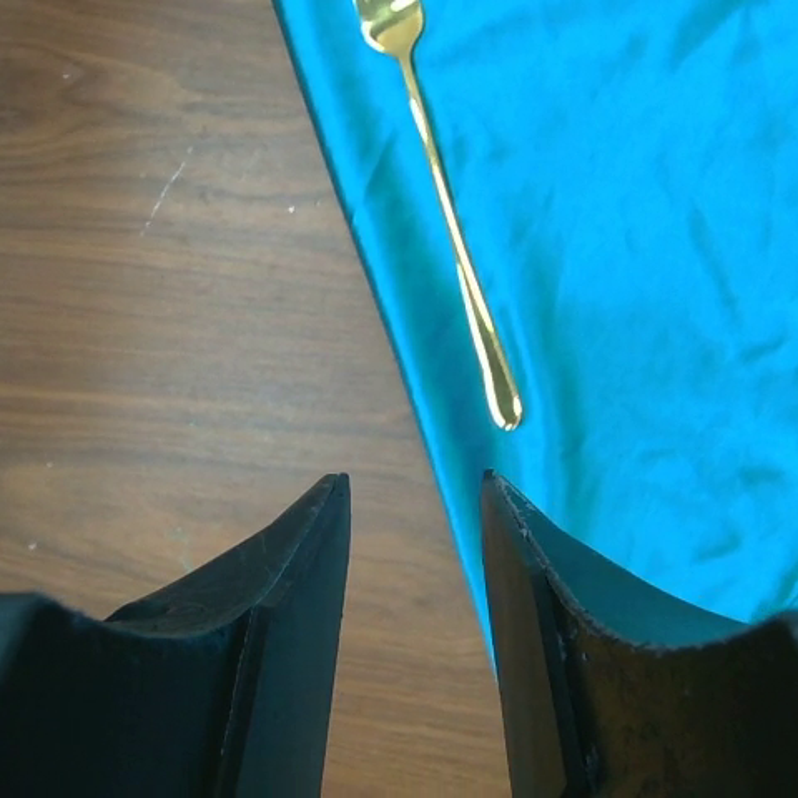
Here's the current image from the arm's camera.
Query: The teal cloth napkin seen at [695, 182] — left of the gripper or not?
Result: no
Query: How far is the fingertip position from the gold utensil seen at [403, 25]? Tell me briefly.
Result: Estimated at 19.5 centimeters.
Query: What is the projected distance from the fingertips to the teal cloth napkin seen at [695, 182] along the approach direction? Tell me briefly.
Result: Close to 13.9 centimeters.
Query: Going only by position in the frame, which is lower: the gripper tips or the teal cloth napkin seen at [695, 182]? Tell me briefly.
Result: The gripper tips are lower in the frame.
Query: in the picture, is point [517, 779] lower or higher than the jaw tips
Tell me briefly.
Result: In the picture, point [517, 779] appears lower than the jaw tips.
